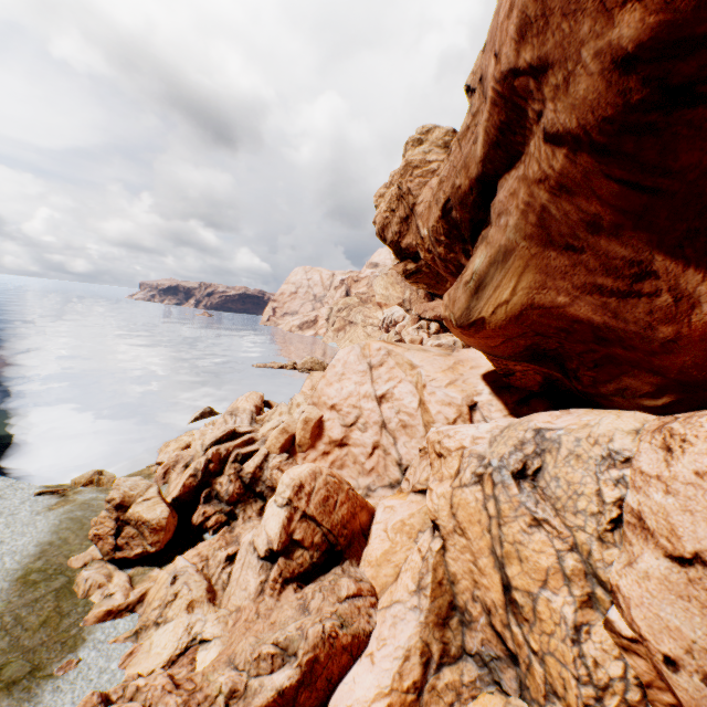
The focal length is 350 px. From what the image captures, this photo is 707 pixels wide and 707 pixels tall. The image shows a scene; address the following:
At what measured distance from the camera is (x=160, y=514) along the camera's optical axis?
15.2m

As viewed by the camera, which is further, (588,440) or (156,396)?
(156,396)

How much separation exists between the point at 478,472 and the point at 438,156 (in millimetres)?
44344

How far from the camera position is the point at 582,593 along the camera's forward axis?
7.79m

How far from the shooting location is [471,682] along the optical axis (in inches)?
392

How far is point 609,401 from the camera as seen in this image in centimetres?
956

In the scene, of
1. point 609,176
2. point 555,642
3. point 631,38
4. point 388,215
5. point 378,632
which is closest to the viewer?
point 631,38

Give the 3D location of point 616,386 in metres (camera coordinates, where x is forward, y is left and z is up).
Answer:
(9.00, -6.71, -0.83)

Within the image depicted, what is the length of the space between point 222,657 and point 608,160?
1559cm

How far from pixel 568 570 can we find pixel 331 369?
13318mm

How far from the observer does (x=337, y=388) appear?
18.8 meters

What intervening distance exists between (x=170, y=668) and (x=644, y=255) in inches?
670

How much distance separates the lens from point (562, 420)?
382 inches

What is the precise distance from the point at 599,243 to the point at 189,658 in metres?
16.1

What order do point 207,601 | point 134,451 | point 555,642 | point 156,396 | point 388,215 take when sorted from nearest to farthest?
1. point 555,642
2. point 207,601
3. point 134,451
4. point 156,396
5. point 388,215

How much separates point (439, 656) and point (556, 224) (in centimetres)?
1215

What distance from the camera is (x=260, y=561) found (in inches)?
484

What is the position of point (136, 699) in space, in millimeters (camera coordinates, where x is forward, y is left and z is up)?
(9016, 5536, -8832)

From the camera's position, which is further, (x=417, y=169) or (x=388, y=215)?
(x=388, y=215)

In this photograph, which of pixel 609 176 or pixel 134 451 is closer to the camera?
pixel 609 176

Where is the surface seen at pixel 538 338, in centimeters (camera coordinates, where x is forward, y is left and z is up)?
(1012, -530, 43)

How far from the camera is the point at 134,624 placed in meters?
12.6

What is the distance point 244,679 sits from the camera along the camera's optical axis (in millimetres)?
9711
